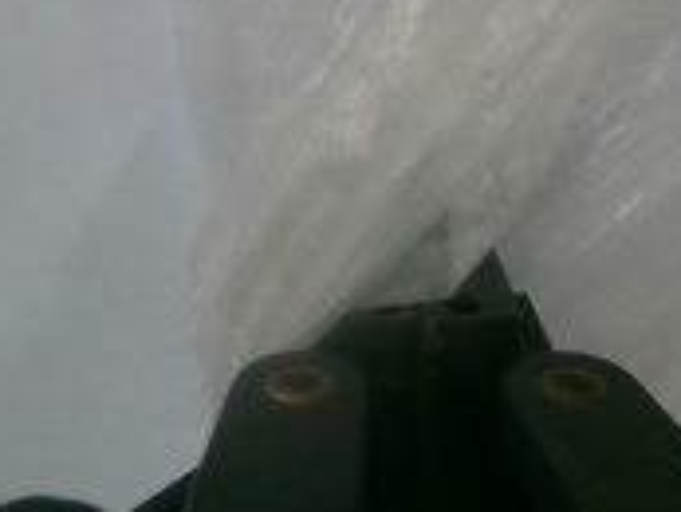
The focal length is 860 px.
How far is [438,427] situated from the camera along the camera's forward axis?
0.08 meters

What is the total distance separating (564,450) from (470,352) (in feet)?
0.06

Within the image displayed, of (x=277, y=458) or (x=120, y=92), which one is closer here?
(x=277, y=458)

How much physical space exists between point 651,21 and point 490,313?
2.50 inches

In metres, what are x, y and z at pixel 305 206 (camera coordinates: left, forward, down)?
(0.005, 0.112, -0.007)

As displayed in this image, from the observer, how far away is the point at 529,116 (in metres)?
0.12

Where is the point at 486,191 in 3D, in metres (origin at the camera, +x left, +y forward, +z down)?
(-0.020, 0.119, -0.009)

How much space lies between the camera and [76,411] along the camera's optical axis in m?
0.12

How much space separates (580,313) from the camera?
4.81 inches

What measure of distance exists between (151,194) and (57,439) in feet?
0.12

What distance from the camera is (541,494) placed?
0.07m

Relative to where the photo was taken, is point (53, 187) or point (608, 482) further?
point (53, 187)

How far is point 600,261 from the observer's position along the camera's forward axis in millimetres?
122

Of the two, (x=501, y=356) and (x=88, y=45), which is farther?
(x=88, y=45)

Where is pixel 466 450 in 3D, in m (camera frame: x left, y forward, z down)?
(-0.012, 0.083, 0.018)

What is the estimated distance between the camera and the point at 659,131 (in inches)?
4.81

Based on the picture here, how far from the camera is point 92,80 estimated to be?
12.8cm

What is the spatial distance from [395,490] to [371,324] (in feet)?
0.05

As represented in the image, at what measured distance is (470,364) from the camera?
3.25 inches

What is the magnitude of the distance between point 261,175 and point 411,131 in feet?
0.07

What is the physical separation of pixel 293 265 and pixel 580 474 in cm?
5.2
